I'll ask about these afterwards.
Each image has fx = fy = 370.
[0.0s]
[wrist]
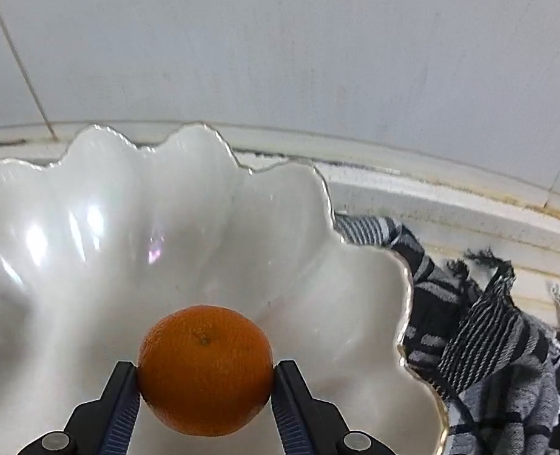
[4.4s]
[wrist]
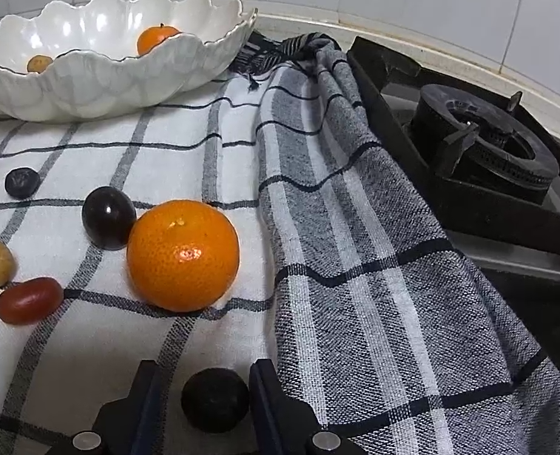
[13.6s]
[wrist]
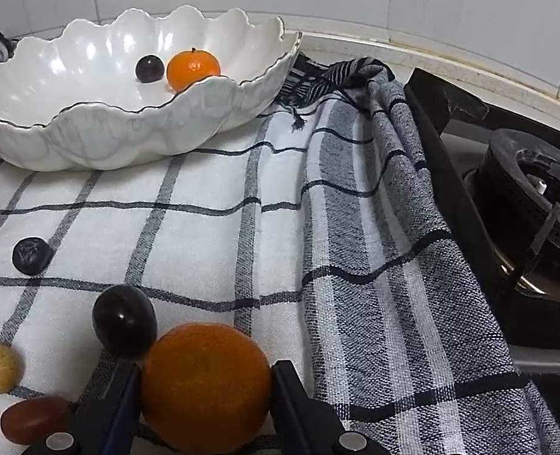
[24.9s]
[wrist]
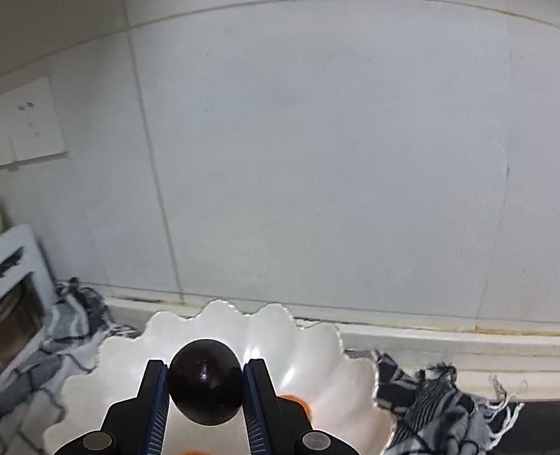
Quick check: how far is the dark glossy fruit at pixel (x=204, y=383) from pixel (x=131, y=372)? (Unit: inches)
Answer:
approx. 10.8 inches
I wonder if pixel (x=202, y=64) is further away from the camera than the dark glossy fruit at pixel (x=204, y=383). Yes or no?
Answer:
yes
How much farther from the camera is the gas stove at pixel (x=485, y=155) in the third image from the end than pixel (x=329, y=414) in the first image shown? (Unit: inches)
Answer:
4.5 inches
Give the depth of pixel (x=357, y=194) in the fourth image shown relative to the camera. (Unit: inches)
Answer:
approx. 13.0 inches
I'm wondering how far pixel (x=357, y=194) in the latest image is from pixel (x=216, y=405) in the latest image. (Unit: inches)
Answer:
approx. 10.1 inches
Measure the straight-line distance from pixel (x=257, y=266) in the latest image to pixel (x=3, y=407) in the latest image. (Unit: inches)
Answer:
approx. 13.0 inches
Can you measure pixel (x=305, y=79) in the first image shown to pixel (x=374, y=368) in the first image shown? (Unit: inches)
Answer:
approx. 5.4 inches
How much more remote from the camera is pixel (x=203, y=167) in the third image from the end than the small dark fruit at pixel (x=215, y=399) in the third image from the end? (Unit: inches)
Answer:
approx. 4.3 inches
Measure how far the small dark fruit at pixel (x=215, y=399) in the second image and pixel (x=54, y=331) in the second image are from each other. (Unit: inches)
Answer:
approx. 2.9 inches
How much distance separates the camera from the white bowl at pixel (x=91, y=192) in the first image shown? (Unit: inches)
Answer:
approx. 7.6 inches
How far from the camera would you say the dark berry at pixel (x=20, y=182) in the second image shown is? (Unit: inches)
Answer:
approx. 6.8 inches
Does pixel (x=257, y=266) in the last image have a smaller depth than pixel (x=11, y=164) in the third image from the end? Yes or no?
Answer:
no
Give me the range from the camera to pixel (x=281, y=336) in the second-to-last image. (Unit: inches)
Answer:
approx. 5.9 inches
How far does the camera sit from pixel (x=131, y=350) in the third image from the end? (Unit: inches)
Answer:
approx. 5.0 inches
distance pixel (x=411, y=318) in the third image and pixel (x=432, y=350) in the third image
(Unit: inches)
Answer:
approx. 0.6 inches
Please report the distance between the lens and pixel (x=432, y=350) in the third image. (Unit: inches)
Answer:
approx. 5.1 inches
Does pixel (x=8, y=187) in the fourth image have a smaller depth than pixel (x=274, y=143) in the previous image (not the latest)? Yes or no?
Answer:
no
